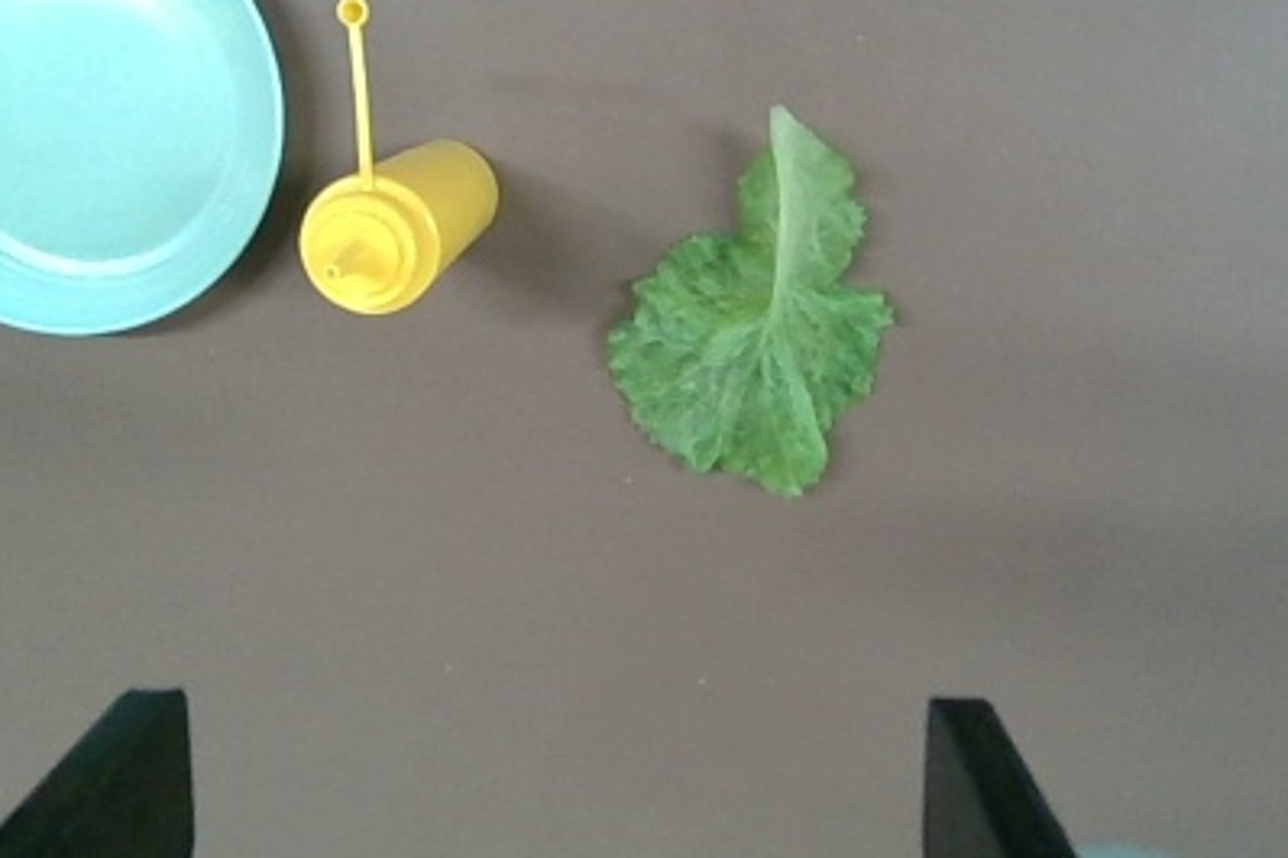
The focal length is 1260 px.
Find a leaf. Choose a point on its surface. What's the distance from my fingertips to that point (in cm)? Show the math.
Where the fingertips would meet: at (570, 727), depth ≈ 16.4 cm
Leaf: at (742, 354), depth ≈ 55.0 cm
Forward = object depth − fingertip depth = 55.0 − 16.4 = 38.6 cm
Right of the fingertips ≈ 5.0 cm
Down from the fingertips ≈ -2.3 cm
Distance = √(forward² + right² + down²) = √(38.6² + 5.0² + (-2.3)²) = 39.0 cm
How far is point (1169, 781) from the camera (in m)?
0.599
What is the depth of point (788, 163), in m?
0.521
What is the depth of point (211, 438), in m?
0.586
